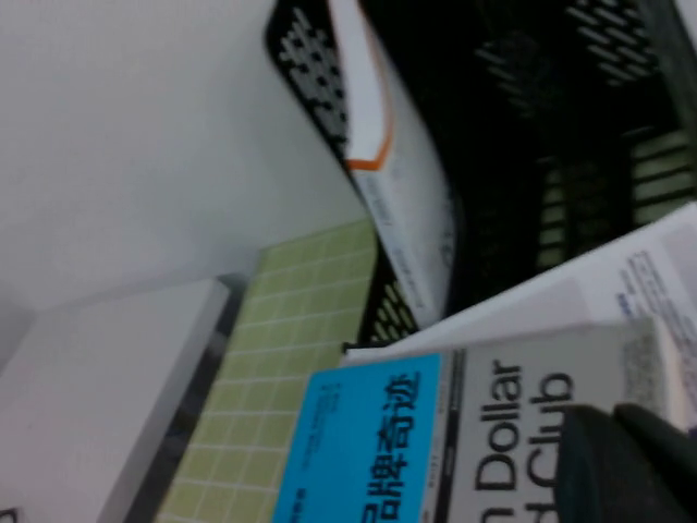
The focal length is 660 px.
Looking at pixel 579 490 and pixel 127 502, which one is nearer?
pixel 579 490

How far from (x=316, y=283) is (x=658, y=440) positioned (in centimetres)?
65.0

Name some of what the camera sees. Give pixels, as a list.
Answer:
- white box (98,381)
- cyan-and-grey book (437,435)

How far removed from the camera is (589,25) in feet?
1.69

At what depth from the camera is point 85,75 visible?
0.71 metres

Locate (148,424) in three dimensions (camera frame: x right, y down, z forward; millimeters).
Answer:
(-224, 182, 774)

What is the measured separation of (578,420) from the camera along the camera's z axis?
0.349 ft

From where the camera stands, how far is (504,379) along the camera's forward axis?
13.09 inches

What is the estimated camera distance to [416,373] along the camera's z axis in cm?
37.5

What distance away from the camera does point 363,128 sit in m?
0.37

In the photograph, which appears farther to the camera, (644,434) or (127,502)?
(127,502)

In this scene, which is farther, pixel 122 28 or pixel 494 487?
pixel 122 28

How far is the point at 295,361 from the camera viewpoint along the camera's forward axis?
2.245 ft

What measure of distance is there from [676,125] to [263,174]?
434 mm

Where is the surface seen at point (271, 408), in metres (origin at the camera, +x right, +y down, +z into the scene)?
(-0.068, 0.140, 0.662)

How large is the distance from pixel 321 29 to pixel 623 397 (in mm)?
375

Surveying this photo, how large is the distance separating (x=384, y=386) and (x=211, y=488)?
33.7 centimetres

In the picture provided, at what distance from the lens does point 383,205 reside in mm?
382
